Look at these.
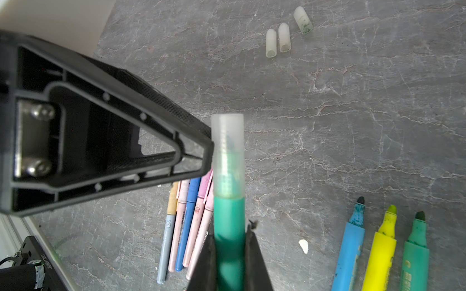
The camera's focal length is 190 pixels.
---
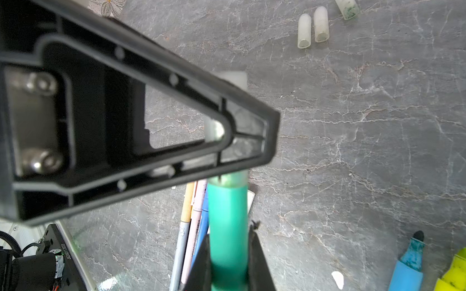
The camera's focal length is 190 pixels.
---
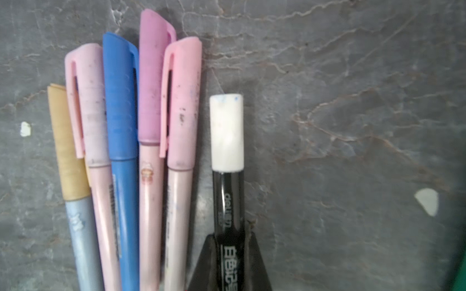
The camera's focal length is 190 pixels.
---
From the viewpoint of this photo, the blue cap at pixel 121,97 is 9.1 cm away.
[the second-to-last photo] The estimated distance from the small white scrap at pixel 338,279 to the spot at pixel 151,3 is 60.3 cm.
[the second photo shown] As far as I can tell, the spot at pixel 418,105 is 17.0 cm from the camera.
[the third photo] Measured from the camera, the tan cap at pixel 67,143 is 9.7 cm away.
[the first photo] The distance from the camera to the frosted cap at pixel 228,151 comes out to 8.4 cm.
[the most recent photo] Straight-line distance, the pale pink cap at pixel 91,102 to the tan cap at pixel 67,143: 2.5 cm.
